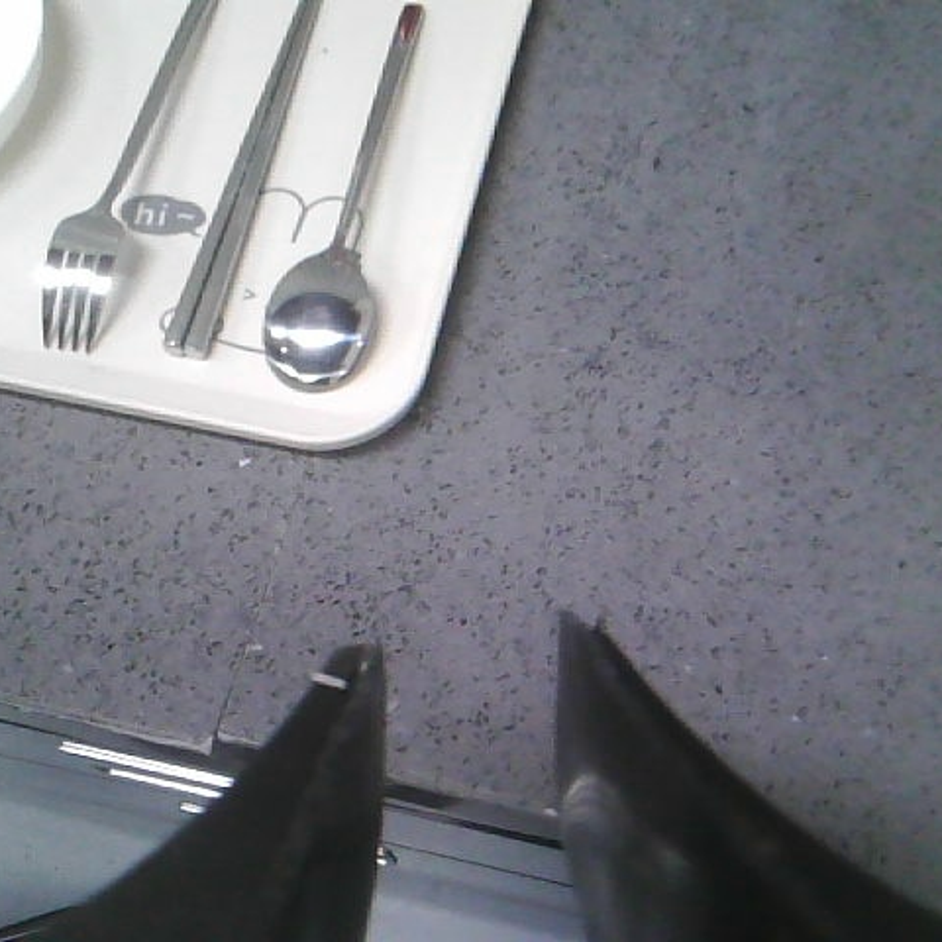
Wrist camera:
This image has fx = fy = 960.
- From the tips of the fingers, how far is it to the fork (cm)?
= 27.4
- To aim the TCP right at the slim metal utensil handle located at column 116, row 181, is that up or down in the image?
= up
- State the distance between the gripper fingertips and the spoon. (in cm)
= 23.6
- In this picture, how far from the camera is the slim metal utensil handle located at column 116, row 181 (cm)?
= 35.4
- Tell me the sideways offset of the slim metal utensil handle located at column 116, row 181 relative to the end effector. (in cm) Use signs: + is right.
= -12.9
